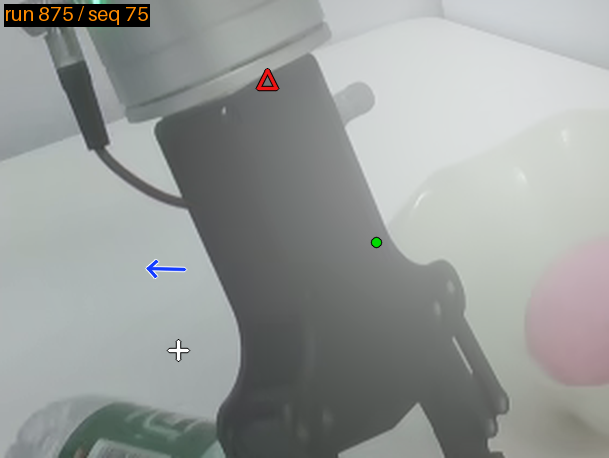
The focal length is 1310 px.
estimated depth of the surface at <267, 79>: 302 mm
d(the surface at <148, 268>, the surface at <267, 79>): 385 mm
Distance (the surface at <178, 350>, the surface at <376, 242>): 281 mm
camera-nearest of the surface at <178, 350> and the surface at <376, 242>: The surface at <376, 242>
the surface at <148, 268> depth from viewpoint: 676 mm
